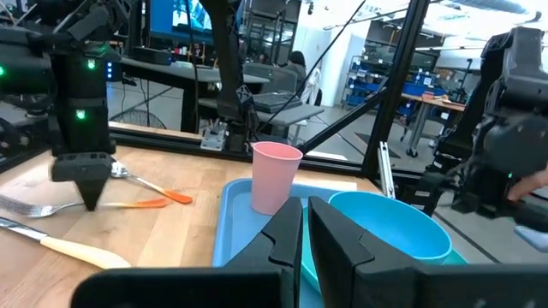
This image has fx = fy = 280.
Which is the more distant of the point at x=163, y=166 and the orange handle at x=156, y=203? The point at x=163, y=166 lies farther out.
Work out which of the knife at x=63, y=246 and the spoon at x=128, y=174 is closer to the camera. Looks like the knife.
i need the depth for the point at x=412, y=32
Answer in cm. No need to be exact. The camera is 66 centimeters from the point at x=412, y=32.
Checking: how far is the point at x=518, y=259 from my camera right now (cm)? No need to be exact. Its depth is about 206 centimeters.
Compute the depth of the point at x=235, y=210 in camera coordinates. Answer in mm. Approximately 480 millimeters.
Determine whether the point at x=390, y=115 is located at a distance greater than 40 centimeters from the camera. Yes
